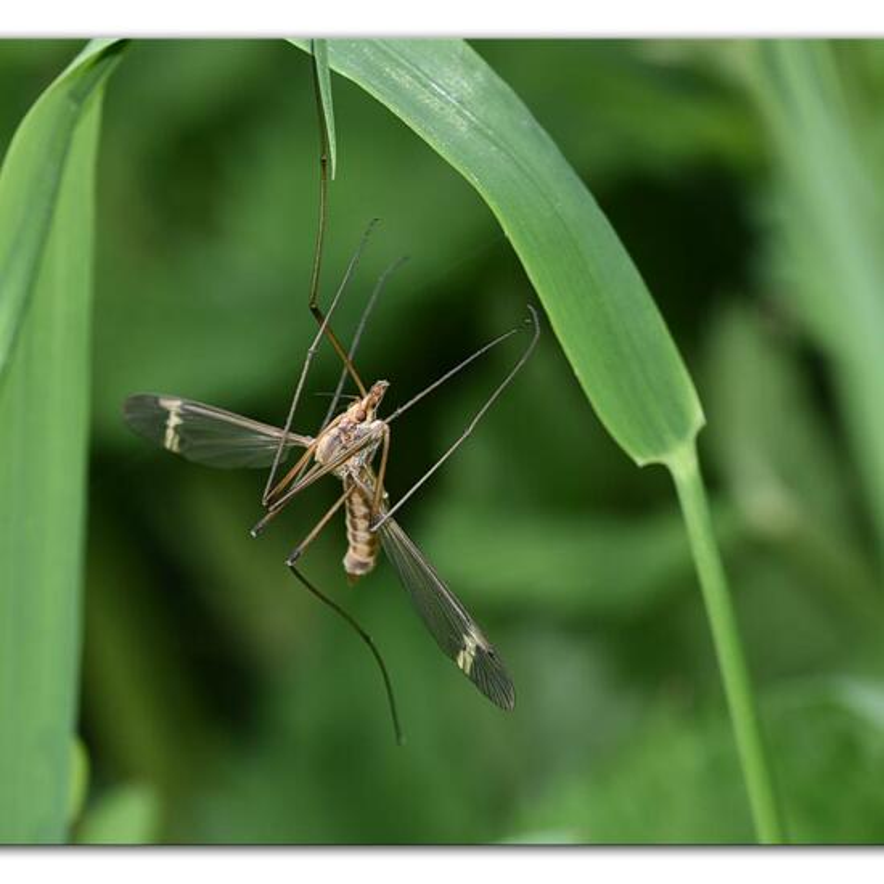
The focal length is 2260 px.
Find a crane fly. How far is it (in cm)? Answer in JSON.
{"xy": [351, 468], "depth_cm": 21.4}
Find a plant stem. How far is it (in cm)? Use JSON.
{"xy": [727, 646], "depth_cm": 19.0}
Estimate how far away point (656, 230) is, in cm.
25.9
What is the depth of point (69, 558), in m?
0.212
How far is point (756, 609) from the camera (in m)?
0.274
